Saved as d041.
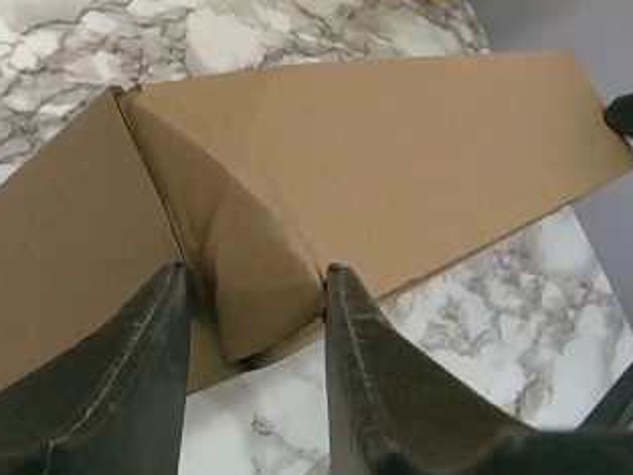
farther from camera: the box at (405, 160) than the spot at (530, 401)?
no

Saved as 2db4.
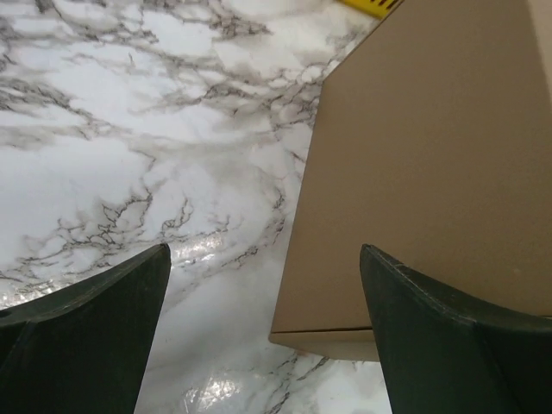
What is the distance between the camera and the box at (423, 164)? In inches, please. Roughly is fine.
about 7 inches

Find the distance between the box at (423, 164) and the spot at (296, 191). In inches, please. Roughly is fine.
about 5 inches

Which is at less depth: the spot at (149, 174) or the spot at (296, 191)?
the spot at (149, 174)

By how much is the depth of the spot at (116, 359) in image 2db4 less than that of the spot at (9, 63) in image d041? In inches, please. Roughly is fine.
10 inches

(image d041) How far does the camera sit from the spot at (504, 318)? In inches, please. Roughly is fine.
about 23 inches

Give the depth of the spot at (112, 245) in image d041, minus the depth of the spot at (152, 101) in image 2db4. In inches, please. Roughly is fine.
-3 inches

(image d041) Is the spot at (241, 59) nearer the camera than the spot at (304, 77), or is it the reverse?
the spot at (304, 77)

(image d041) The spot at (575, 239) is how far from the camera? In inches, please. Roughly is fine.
about 29 inches

